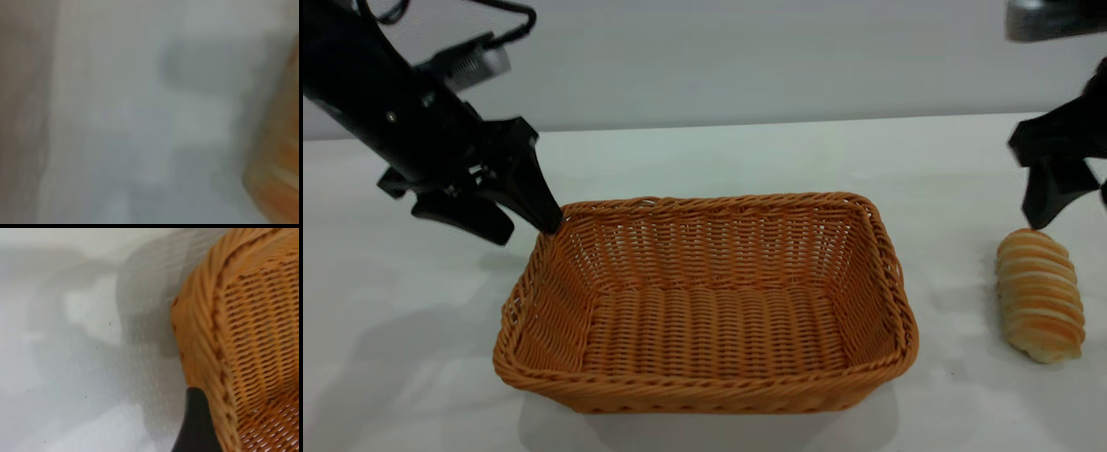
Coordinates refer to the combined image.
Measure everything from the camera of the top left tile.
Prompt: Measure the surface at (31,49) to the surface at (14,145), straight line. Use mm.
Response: 49 mm.

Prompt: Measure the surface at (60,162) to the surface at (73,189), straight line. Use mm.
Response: 15 mm.

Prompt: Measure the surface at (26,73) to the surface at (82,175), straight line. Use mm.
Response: 58 mm.

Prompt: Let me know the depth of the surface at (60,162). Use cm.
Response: 26.3 cm.

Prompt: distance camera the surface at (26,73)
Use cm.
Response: 26.2 cm.

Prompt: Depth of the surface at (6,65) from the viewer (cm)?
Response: 26.2 cm.

